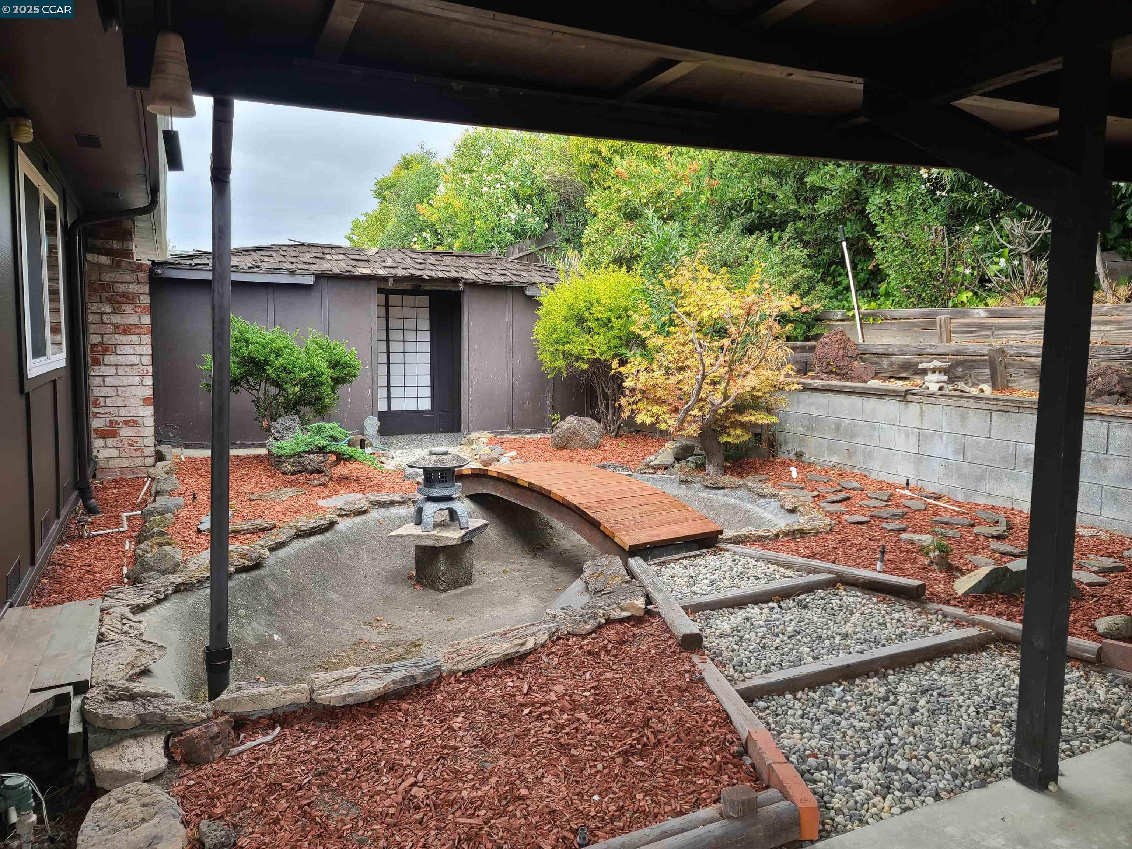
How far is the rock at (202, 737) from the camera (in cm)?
260.0
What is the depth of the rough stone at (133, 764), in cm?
252.0
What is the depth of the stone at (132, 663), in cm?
298.0
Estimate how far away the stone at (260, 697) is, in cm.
275.0
